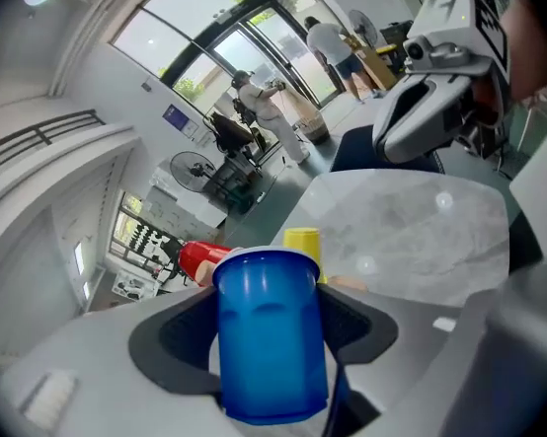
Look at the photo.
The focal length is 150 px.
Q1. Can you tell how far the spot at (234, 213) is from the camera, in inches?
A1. It's 115in away.

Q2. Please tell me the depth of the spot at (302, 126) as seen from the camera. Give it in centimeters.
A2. The depth is 195cm.

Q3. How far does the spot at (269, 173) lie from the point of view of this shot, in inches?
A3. Approximately 111in.

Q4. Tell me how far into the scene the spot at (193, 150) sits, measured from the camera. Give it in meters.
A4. Approximately 2.53m.

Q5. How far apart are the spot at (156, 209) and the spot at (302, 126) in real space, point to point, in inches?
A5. approx 125in

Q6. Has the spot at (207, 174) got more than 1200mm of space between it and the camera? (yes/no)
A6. Yes

